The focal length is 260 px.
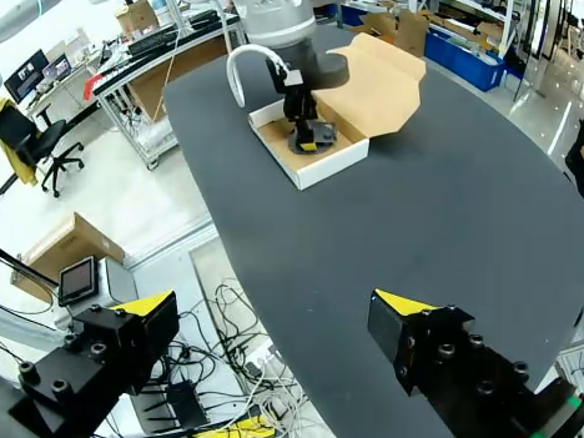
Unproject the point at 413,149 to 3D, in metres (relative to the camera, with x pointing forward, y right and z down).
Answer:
(0.439, 0.227, -0.126)

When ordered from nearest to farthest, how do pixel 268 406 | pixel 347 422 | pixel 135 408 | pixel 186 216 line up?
pixel 347 422, pixel 135 408, pixel 268 406, pixel 186 216

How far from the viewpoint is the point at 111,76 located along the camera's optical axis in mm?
1043

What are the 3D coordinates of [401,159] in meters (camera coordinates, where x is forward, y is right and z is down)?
(0.431, 0.195, -0.104)

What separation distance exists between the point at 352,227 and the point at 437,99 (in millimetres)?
416

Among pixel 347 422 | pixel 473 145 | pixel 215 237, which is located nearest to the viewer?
pixel 347 422

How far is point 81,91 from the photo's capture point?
6.907ft

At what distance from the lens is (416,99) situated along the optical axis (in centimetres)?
36.4

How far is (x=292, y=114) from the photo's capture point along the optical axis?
0.387 metres

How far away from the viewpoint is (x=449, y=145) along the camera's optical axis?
43.3cm

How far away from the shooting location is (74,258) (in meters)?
0.981

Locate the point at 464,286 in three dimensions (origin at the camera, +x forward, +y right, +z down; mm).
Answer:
(302, 242, 97)

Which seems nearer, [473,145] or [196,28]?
[473,145]

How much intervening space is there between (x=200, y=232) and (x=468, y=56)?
2538mm

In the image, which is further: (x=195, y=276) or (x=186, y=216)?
(x=186, y=216)

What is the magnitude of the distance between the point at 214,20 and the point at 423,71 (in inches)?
53.80

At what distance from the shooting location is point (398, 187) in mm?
400

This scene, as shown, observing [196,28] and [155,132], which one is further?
[155,132]

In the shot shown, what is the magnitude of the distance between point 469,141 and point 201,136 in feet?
1.898

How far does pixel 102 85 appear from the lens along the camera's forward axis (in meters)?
1.021

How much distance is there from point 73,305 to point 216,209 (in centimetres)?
100.4

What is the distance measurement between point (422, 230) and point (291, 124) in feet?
1.077

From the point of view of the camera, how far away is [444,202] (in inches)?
14.70
